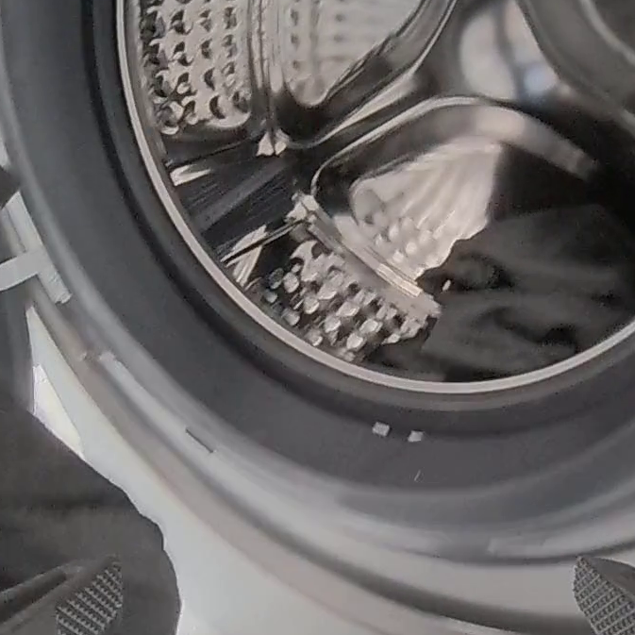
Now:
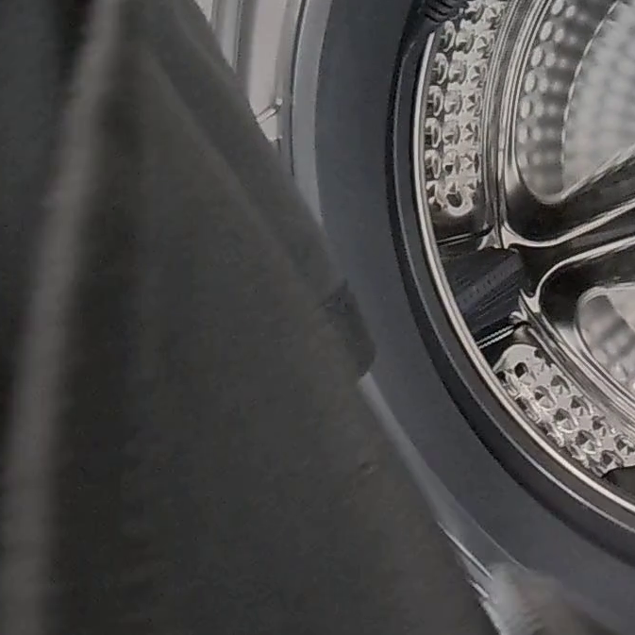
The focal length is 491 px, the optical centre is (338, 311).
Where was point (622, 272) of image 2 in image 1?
[383, 162]
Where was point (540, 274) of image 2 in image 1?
[312, 173]
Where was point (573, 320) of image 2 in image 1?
[350, 212]
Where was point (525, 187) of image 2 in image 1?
[289, 93]
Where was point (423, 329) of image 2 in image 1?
[146, 233]
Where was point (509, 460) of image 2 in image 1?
[235, 339]
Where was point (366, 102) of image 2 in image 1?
[57, 39]
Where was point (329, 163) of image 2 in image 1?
[28, 99]
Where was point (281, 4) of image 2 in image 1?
out of view
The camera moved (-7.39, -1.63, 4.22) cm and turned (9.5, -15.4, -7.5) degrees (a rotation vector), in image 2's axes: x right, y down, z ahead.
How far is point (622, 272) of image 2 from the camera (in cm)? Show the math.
Match in image 1: (383, 162)
Lens distortion: too large to triangulate
Depth by eye ≈ 39.1 cm
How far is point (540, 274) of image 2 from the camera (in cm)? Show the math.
Match in image 1: (312, 173)
Lens distortion: too large to triangulate
Depth by eye ≈ 45.6 cm
